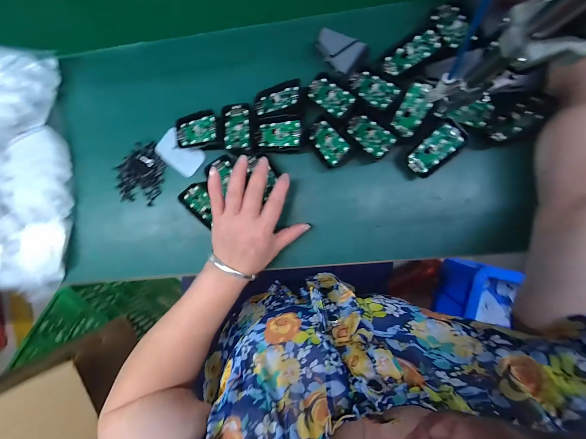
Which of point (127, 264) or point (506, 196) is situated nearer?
point (506, 196)

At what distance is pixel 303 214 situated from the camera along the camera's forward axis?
0.40 m

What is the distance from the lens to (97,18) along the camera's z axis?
610 millimetres

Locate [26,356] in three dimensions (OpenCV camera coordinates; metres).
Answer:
(-0.828, 0.427, 0.786)

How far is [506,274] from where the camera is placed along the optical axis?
0.41 meters

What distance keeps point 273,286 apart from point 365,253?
169mm

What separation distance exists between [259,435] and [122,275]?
32.2 centimetres

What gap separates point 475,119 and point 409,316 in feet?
0.79

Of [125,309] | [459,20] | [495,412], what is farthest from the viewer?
[125,309]

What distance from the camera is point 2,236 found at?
0.35m

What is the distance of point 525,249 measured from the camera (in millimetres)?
312

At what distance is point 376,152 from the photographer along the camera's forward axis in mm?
320

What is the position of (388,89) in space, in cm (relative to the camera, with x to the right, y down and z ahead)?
(11.9, -16.2, 31.3)

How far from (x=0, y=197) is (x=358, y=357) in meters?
0.52

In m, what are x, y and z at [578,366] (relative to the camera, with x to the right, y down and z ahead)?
(0.199, 0.103, 0.177)

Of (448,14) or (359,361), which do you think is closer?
(359,361)

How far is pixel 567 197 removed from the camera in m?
0.30

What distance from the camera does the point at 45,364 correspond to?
0.52m

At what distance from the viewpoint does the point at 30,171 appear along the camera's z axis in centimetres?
36.8

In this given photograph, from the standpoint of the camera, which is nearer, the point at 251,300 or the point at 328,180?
the point at 328,180

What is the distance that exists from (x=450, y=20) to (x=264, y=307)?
45.5 centimetres

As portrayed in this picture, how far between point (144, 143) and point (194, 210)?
13.8 centimetres

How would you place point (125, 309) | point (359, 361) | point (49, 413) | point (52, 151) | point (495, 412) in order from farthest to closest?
point (125, 309)
point (49, 413)
point (52, 151)
point (359, 361)
point (495, 412)
